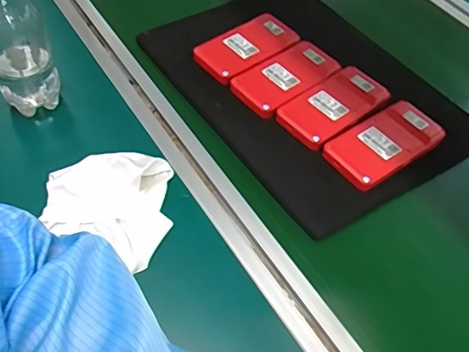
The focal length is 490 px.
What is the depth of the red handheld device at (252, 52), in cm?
56.9
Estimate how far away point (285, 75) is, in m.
0.54
